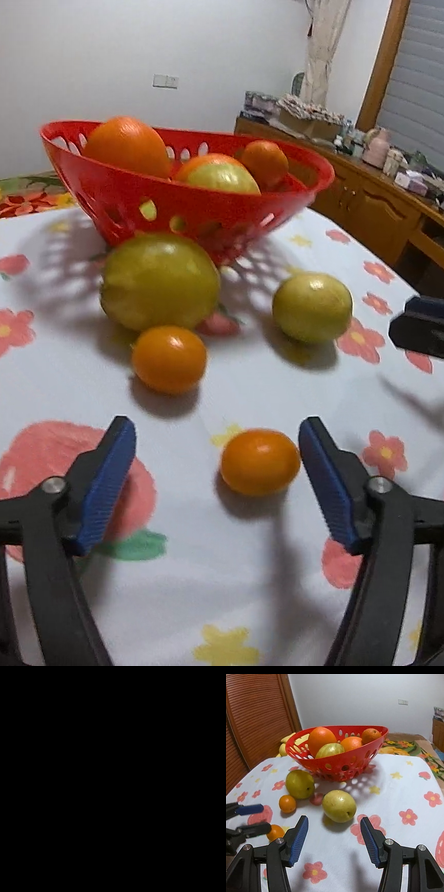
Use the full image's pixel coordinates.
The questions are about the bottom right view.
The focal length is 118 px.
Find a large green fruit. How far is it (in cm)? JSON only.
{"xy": [299, 784], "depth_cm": 20.7}
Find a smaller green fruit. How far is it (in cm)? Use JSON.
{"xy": [339, 805], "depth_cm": 16.0}
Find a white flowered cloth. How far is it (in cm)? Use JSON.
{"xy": [404, 795], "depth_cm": 20.2}
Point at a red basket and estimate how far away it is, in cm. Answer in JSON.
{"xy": [362, 756], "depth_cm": 18.4}
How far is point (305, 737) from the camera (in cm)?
33.2
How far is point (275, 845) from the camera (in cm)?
6.7
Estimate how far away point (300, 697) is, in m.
1.670
